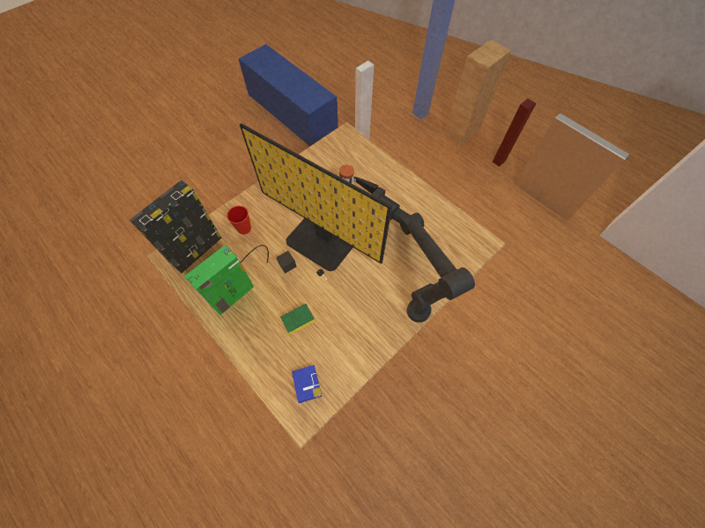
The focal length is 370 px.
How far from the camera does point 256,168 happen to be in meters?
1.20

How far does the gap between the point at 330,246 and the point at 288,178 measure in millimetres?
313

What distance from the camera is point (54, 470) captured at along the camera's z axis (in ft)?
5.91

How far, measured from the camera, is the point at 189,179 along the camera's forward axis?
2615mm

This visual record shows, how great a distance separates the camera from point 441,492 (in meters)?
1.77

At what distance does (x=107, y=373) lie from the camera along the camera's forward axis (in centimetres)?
200.9

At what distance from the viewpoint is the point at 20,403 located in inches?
76.28

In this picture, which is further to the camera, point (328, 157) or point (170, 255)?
point (328, 157)

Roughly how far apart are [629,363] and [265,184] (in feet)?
7.06

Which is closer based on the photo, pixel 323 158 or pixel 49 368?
pixel 323 158

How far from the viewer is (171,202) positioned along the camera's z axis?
1077 mm

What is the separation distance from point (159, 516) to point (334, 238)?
155.4 cm

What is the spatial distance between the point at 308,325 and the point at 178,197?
55.1 centimetres

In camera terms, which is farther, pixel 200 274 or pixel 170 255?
pixel 170 255

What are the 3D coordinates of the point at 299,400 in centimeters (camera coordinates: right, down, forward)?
(-15.5, 39.8, 107.9)

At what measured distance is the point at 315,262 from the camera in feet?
4.29

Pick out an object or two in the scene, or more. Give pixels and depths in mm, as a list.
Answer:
- box [220,280]: 1091 mm
- sponge [297,319]: 1184 mm
- block [286,261]: 1262 mm

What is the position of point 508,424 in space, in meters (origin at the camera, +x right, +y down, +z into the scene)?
(0.802, 0.824, 1.906)
